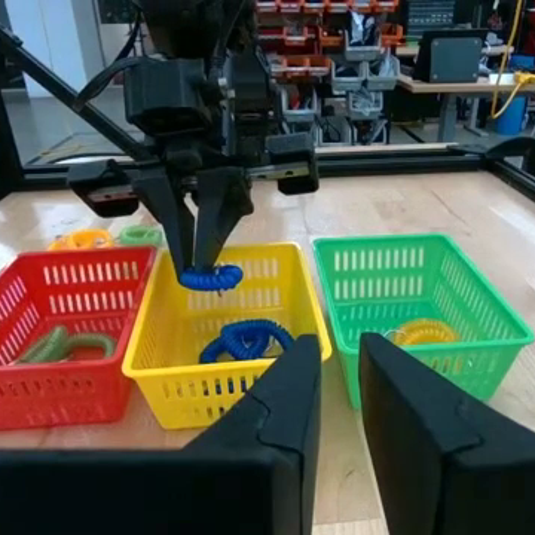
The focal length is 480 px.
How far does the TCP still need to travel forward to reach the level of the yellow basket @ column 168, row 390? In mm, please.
121 millimetres.
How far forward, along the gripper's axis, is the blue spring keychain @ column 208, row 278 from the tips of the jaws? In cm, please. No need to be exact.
20 centimetres.
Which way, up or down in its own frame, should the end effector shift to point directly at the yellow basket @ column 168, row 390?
Down.
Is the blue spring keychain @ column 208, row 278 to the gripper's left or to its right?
Left.
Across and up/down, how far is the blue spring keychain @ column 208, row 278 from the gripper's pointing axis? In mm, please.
Left 64 millimetres / down 58 millimetres.
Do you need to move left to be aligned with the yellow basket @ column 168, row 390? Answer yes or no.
Yes.
